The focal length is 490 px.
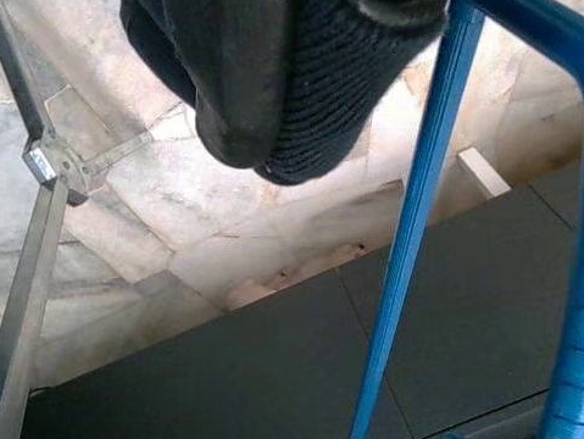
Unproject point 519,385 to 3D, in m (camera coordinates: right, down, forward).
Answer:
(0.314, 0.230, 0.705)

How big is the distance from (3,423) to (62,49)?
0.59 meters

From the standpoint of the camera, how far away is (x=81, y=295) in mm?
1105

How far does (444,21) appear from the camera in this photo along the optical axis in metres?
0.07

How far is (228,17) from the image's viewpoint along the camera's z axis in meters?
0.06

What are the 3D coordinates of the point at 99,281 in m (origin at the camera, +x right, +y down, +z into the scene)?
(-0.435, 0.139, 1.089)

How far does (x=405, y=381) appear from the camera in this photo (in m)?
0.75

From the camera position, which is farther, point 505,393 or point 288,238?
point 288,238

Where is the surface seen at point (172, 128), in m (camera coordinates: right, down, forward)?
(-0.215, -0.163, 0.866)

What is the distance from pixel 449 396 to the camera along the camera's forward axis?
0.72 m

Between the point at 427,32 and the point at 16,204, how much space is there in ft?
3.19

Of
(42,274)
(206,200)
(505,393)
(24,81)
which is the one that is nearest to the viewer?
(42,274)

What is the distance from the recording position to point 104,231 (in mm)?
989

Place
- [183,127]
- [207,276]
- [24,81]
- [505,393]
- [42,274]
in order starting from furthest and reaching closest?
[207,276] → [183,127] → [505,393] → [24,81] → [42,274]

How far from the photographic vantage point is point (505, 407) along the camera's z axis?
0.70 meters

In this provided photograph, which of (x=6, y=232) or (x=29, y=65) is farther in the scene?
(x=6, y=232)

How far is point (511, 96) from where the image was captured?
104.6cm

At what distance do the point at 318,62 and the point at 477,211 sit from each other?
2.932ft

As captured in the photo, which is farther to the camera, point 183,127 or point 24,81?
point 183,127

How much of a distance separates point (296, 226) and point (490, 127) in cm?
48.0

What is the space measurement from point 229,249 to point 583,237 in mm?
1074

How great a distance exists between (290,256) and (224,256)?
0.17 meters

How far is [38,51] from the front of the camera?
2.311 feet
